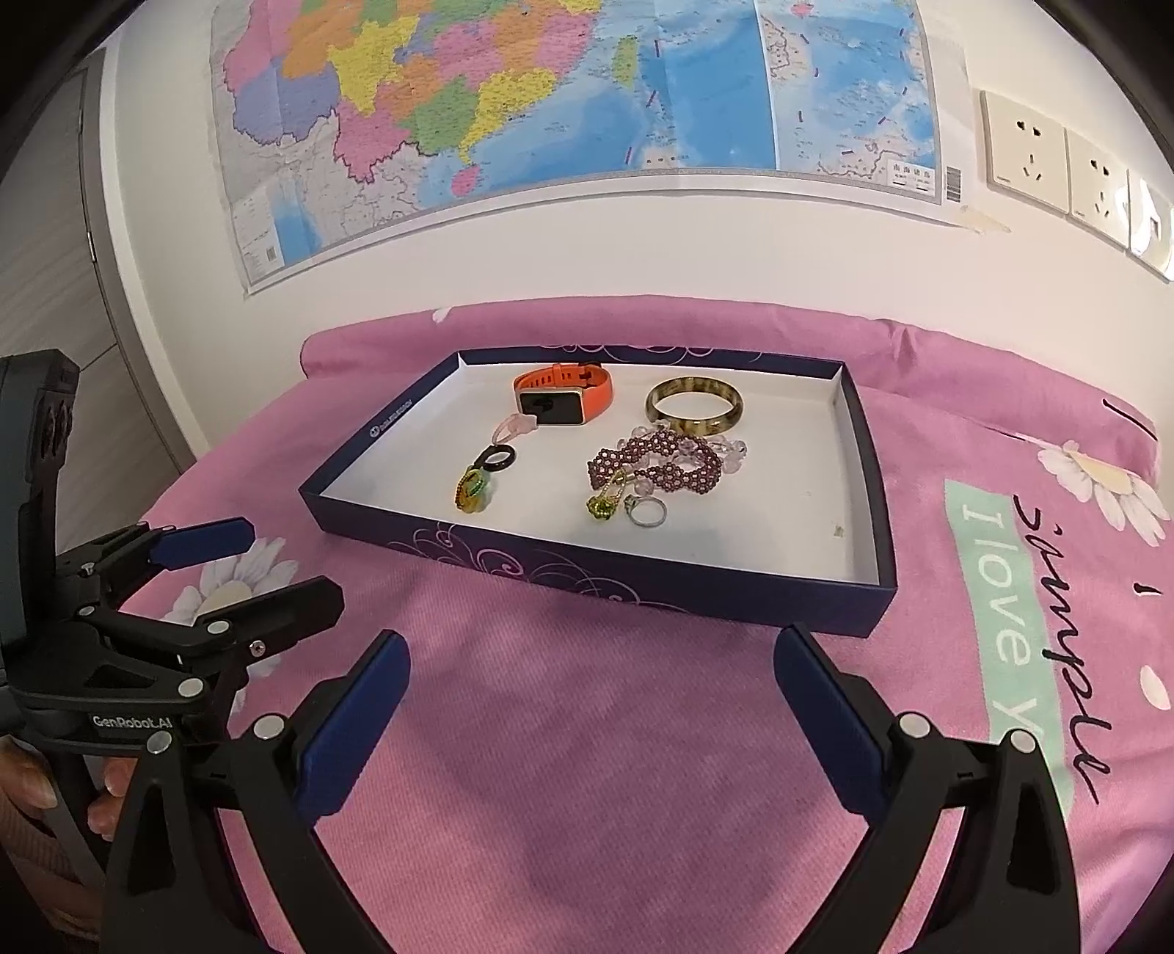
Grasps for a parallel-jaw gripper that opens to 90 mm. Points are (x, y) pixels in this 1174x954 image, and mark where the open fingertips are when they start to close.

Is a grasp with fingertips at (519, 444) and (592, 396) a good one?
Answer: Yes

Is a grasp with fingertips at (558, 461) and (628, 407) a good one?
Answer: No

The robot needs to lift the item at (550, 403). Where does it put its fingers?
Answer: [[487, 422], [542, 440]]

